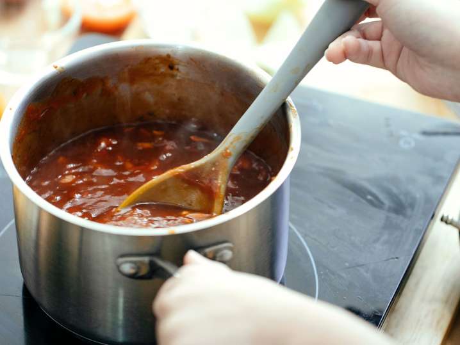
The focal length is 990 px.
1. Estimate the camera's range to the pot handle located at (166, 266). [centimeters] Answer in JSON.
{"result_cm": 64.5}
